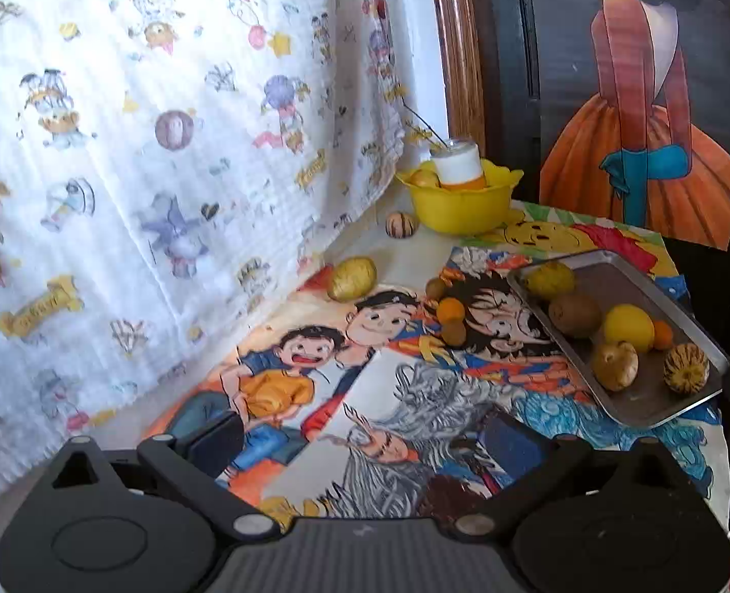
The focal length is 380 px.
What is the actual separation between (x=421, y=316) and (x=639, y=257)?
1.333ft

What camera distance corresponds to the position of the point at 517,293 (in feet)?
1.52

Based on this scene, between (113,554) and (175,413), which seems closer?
(113,554)

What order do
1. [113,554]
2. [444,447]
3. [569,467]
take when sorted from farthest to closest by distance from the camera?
[444,447]
[569,467]
[113,554]

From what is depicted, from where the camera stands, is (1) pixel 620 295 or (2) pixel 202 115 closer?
(2) pixel 202 115

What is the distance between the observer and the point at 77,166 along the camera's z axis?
0.20 metres

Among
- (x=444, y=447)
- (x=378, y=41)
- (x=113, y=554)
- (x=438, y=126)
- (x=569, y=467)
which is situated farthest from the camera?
(x=438, y=126)

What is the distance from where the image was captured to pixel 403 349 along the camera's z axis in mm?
397

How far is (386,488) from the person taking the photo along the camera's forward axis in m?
0.26

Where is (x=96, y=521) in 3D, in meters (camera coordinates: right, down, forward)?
(-0.050, 0.040, 0.047)

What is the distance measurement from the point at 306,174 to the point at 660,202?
901 mm

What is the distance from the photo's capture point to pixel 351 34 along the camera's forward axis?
466 millimetres

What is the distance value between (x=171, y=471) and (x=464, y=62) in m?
0.78

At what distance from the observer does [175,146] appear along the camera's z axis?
25.7cm

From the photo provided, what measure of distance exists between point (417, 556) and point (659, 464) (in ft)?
0.22

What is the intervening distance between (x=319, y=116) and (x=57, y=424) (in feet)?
1.32

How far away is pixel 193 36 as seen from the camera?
24.4 centimetres

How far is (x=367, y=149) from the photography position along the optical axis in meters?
0.54

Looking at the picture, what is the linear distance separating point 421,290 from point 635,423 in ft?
1.06

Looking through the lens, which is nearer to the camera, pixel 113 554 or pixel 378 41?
pixel 113 554

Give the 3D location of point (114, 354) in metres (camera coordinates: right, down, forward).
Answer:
(-0.196, 0.042, 0.246)

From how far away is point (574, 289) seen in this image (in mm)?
415

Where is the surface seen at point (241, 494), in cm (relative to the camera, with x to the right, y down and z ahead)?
(-9.8, 15.4, 25.6)
